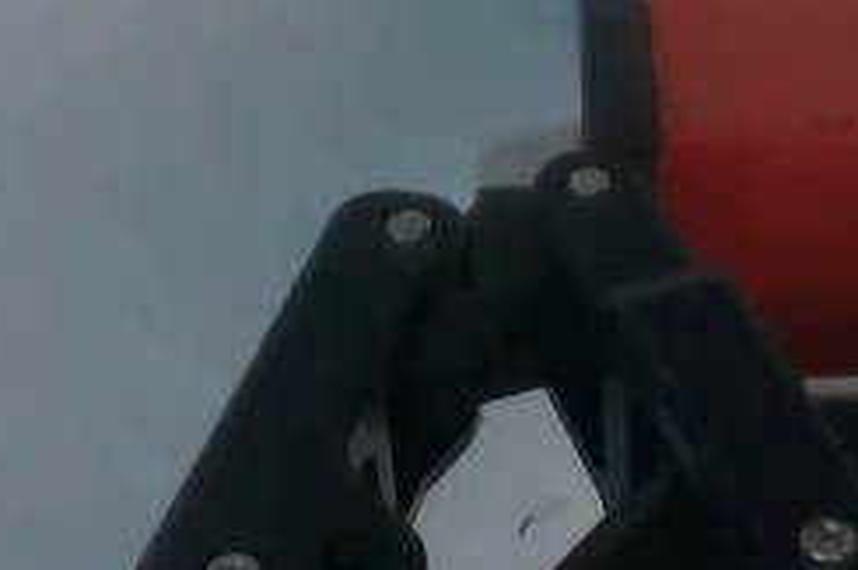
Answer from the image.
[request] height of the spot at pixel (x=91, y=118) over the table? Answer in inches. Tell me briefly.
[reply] It's 0.0 inches up.
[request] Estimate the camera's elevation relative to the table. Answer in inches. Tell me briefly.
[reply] It's 12.4 inches up.
